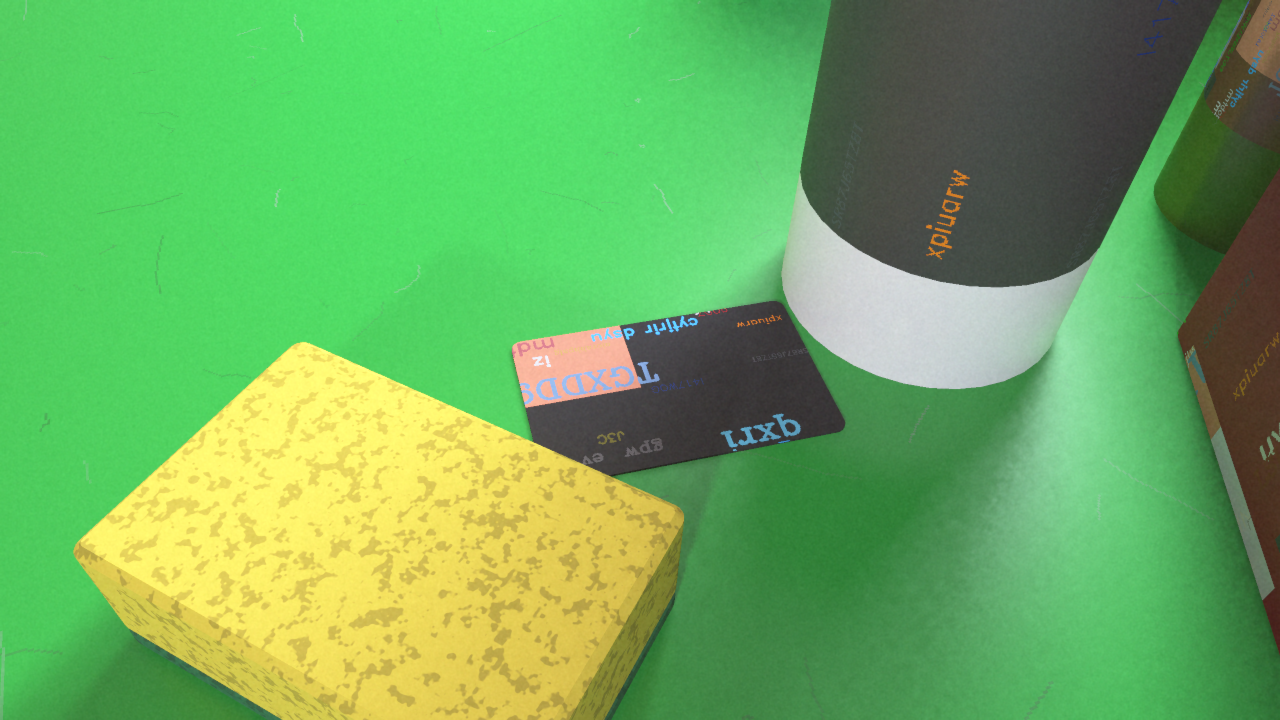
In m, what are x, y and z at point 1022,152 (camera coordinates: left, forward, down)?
(-0.088, 0.219, -0.048)

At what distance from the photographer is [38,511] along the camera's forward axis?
24.0cm

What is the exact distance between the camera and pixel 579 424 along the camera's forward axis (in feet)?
0.866

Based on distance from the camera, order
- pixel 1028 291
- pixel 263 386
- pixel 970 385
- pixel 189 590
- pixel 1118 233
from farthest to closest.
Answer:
pixel 1118 233, pixel 970 385, pixel 1028 291, pixel 263 386, pixel 189 590

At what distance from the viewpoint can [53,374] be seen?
271 mm

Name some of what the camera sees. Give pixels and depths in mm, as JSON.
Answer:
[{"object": "card", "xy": [674, 389], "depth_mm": 274}]

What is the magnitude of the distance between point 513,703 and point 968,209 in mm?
155

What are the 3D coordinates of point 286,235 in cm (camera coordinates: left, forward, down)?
(11.7, 31.6, -4.1)

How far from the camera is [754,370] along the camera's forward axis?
280 millimetres

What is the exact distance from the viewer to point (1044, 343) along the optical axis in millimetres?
280

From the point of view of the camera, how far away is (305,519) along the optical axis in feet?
0.643

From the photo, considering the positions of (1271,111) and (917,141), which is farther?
(1271,111)

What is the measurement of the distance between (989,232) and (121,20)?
373 millimetres

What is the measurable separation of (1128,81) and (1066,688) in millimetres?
136

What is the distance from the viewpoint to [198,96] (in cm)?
37.2

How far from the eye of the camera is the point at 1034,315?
0.262 m

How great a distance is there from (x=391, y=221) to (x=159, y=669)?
6.36 inches

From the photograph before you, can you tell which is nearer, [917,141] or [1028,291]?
[917,141]
